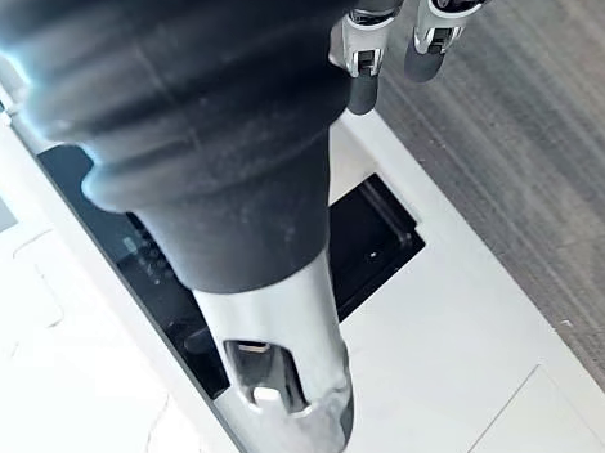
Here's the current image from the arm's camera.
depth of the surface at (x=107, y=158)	2.1 in
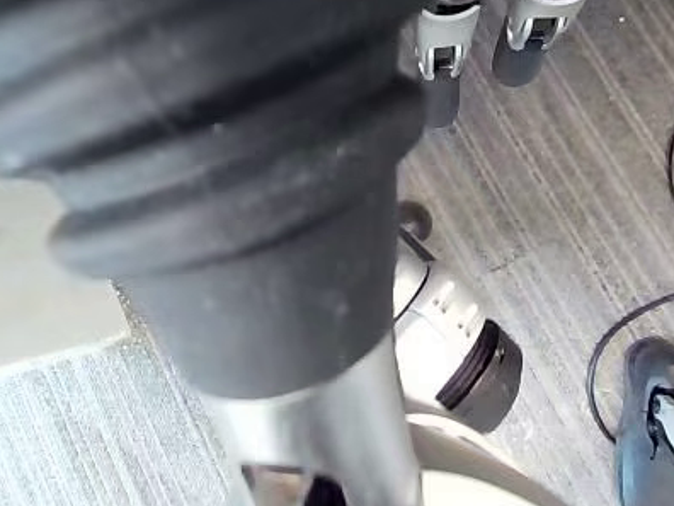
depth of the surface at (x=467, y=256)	24.2 in
